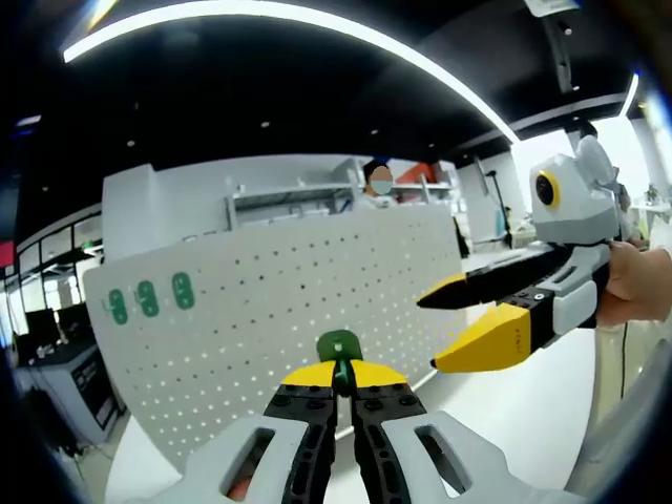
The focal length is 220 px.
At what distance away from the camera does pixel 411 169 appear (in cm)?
416.4

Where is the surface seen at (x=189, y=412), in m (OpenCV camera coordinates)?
(-0.203, 0.211, 0.195)

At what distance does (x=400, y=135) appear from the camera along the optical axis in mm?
3155

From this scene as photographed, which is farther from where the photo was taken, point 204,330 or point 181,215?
point 181,215

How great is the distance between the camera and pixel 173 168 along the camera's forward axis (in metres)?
2.093

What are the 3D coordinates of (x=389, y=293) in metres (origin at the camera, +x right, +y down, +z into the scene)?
(0.084, 0.062, 0.367)

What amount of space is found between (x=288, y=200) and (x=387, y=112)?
70.77 inches

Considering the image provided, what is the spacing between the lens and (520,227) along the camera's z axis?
2468 mm

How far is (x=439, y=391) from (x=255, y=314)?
1.235 feet

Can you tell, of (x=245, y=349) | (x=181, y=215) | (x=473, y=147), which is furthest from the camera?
(x=473, y=147)

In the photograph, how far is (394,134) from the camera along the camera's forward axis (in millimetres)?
3082

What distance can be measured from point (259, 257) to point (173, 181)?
9.318 ft

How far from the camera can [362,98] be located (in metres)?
2.139

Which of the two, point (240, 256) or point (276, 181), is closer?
point (240, 256)

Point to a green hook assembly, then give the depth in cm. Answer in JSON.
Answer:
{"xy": [337, 344], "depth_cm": 12.0}

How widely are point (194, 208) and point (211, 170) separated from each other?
1.767 feet

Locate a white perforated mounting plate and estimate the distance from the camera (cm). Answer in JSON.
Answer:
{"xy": [273, 306], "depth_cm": 27.4}

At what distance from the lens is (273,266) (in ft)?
0.911

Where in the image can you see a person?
(379, 181)

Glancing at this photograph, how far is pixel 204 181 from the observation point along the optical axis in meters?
2.311
